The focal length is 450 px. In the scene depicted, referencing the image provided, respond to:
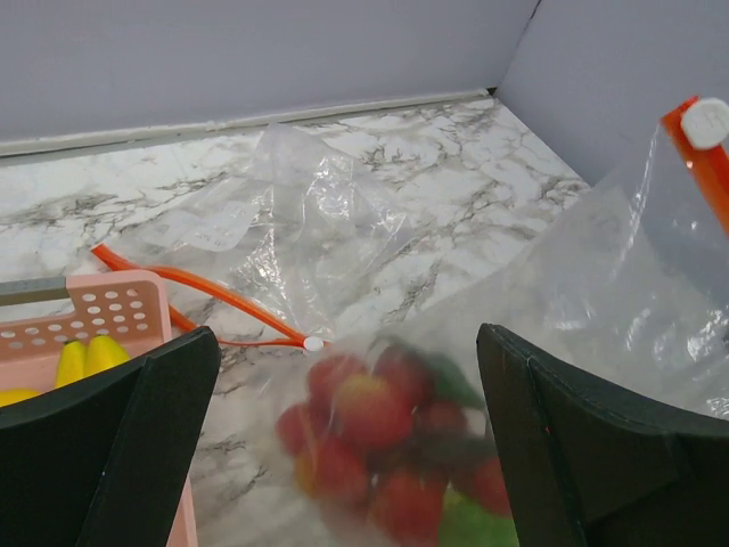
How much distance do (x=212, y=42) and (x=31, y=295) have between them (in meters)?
0.358

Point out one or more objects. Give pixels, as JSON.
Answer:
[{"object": "food", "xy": [376, 445]}]

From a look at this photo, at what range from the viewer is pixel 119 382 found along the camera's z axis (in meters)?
0.093

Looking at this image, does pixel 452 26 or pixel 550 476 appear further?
pixel 452 26

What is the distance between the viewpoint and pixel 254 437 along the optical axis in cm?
36.7

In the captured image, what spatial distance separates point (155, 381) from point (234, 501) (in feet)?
0.909

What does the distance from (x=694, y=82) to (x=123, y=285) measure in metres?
0.742

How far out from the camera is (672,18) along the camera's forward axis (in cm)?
60.8

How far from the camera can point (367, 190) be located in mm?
573

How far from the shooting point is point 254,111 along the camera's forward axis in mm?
621

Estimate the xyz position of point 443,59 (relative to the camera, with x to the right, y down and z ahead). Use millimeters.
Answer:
(125, -367, 742)

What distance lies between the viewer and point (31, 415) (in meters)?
0.074

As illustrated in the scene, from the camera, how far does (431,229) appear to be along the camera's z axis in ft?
1.869

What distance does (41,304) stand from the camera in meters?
0.386

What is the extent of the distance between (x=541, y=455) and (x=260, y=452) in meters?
0.309

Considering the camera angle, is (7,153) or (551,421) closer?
(551,421)

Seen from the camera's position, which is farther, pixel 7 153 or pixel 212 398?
pixel 7 153

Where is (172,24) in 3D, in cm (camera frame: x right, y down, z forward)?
(-21.2, -27.6, 47.8)
